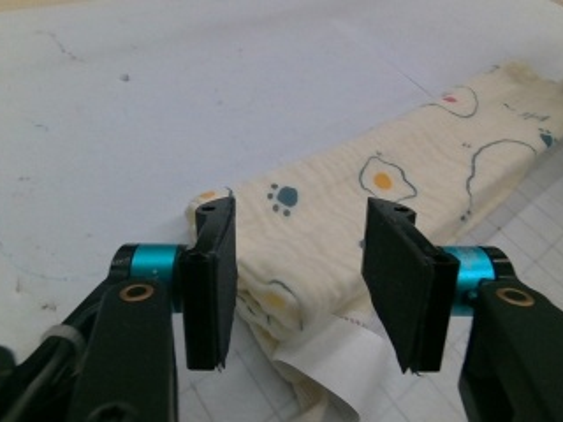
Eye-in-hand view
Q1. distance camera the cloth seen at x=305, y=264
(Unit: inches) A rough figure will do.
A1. about 6 inches

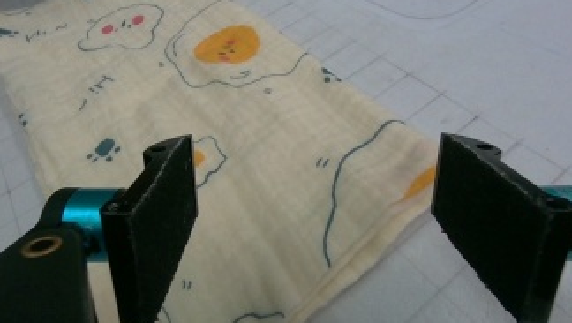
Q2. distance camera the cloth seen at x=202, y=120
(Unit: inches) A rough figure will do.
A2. about 7 inches

